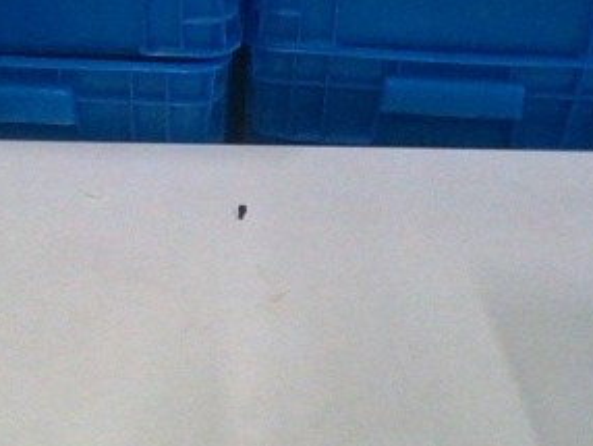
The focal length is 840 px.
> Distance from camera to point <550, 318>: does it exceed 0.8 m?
No
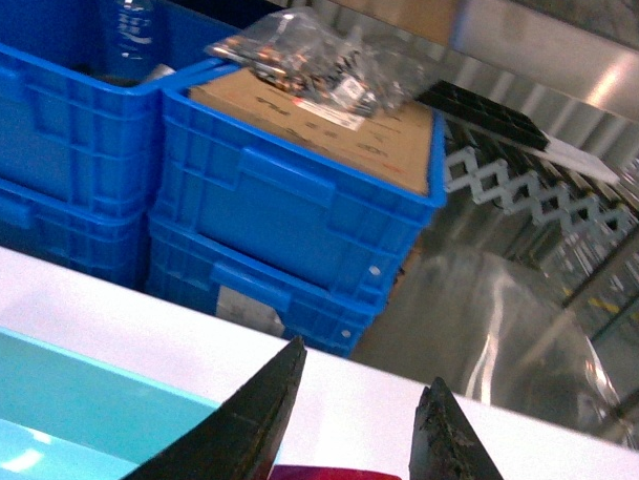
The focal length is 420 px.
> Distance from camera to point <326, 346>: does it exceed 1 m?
No
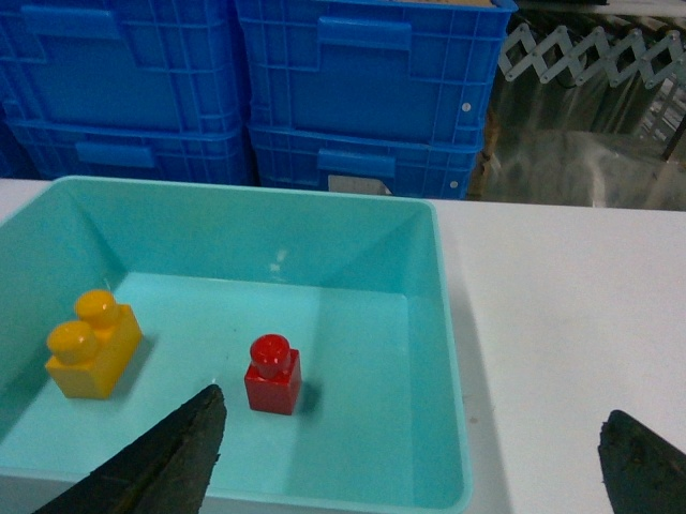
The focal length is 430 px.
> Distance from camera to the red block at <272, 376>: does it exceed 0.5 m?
No
